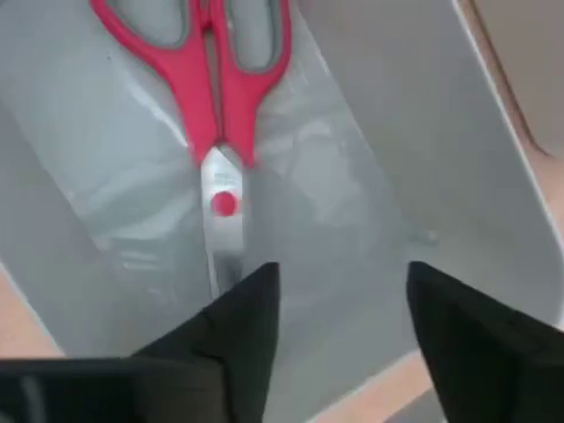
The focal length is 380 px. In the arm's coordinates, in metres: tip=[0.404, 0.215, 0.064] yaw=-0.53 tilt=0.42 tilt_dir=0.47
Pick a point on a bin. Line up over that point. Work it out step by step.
Bin: at (66, 169)
Going straight down, the gripper lands at: (302, 258)
Offset right in the picture ≈ -0.094 m
Offset up in the picture ≈ 0.036 m
Picture right, in the arm's axes = (cos(yaw), sin(yaw)) = (cos(-0.53), sin(-0.53)) = (0.863, -0.506)
Picture up, in the arm's axes = (-sin(yaw), cos(yaw)) = (0.506, 0.863)
Move = offset right × picture right + offset up × picture up = -0.094 × (0.863, -0.506) + 0.036 × (0.506, 0.863) = (-0.063, 0.079) m
New position = tip + move = (0.404, 0.215) + (-0.063, 0.079) = (0.341, 0.294) m
Distance to move = √((-0.063)² + 0.079²) = 0.101 m
Lined up before the move (within 0.02 m)? 0.101 ≥ 0.02, so no
